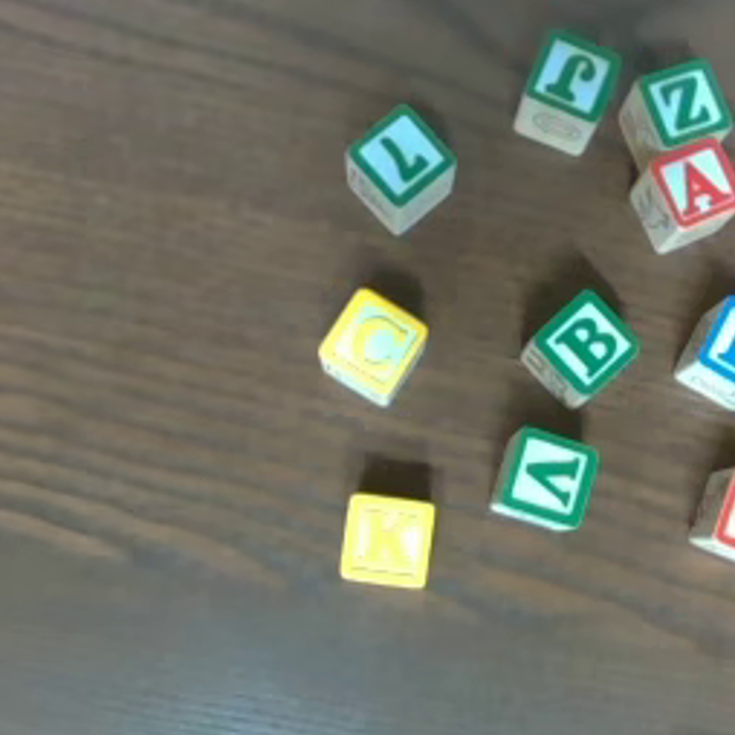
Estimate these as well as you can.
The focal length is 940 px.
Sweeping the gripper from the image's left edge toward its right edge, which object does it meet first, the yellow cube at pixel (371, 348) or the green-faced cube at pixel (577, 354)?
The yellow cube
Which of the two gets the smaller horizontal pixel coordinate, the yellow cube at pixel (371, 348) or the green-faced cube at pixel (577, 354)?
The yellow cube
